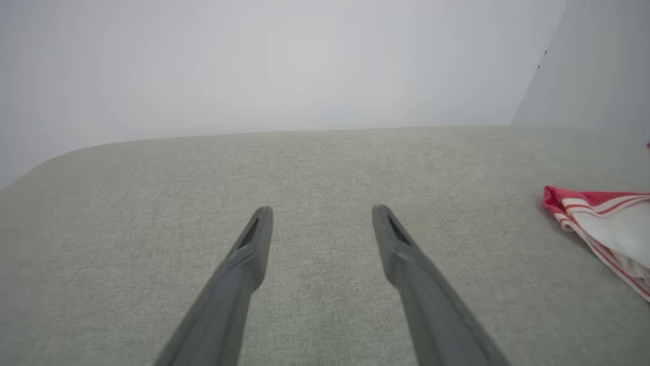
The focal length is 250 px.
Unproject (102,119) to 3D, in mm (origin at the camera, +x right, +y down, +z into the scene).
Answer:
(-433, -109, 481)

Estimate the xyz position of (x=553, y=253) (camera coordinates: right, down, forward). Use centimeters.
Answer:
(20.2, 6.9, 21.2)

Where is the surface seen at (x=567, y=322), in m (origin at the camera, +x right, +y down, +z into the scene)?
(0.175, 0.106, 0.170)

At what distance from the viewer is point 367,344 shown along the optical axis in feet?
0.515

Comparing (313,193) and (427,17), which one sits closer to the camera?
(313,193)

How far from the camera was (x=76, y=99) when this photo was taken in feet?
1.485

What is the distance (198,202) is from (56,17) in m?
0.436

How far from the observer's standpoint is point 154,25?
1.378 feet

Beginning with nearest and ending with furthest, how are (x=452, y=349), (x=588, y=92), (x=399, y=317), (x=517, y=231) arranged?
(x=452, y=349)
(x=399, y=317)
(x=517, y=231)
(x=588, y=92)

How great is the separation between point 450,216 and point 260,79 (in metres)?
0.433

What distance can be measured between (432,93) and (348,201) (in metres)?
0.479

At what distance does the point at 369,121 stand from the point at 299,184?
386 mm

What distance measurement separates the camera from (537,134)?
1.393 feet

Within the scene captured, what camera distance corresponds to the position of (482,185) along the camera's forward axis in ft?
0.928

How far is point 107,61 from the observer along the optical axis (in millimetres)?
432

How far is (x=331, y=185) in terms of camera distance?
0.279 m

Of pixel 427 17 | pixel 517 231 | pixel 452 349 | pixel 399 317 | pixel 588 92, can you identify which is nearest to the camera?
pixel 452 349

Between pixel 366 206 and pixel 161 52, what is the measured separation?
46.1 centimetres

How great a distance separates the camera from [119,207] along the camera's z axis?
254mm

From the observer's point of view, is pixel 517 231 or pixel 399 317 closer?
pixel 399 317

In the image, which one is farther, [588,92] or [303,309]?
[588,92]

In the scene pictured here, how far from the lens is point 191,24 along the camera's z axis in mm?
431

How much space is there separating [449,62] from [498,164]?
1.146 feet
